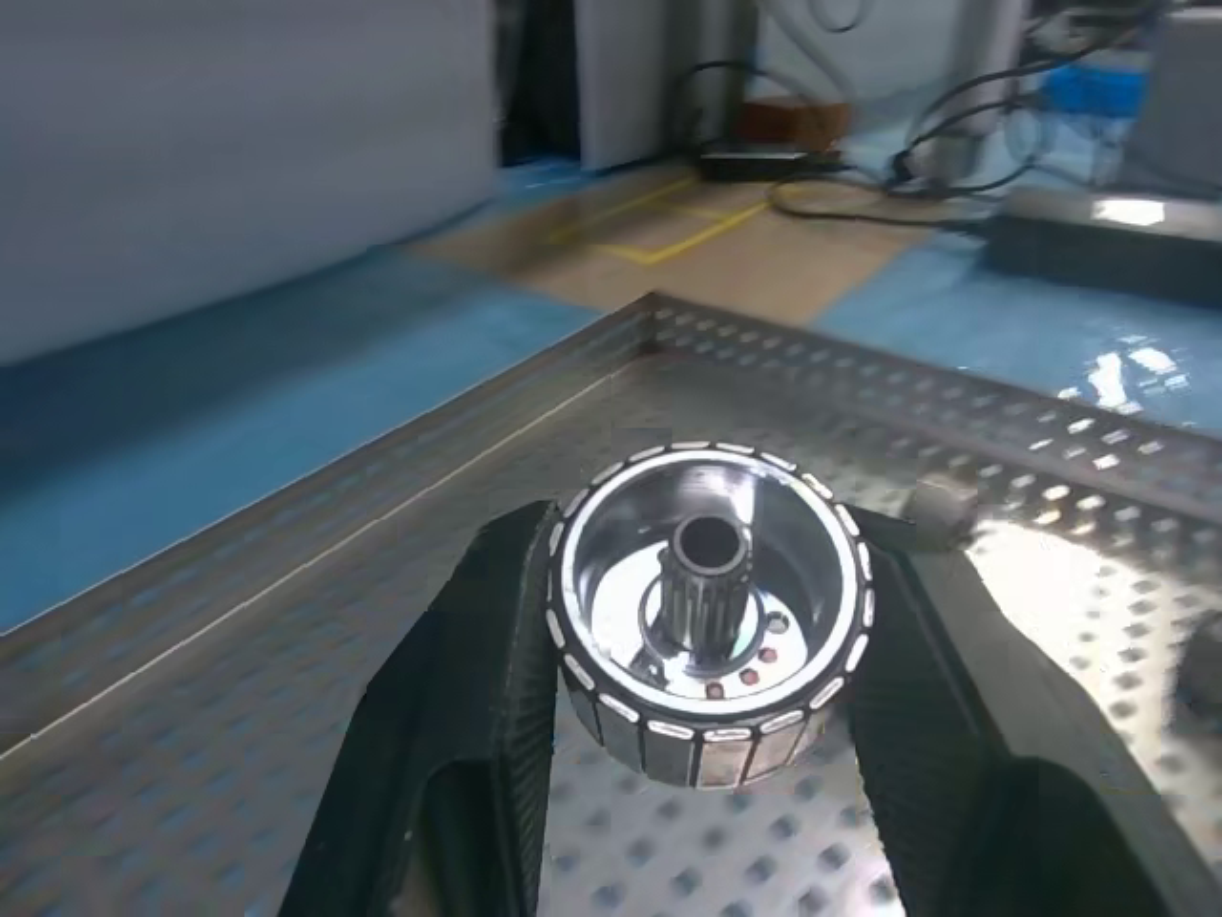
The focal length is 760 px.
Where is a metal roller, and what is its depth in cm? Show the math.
Location: (711, 597)
Opposite edges: (710, 444), (710, 786)
Span in the image = 786 - 444 = 342 px
True span: about 4.0 cm
Depth = focal length * true span / span in the image = 760 * 4.0 / 342 = 8.9 cm
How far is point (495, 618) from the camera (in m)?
0.074
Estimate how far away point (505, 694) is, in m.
0.066
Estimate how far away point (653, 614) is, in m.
0.091
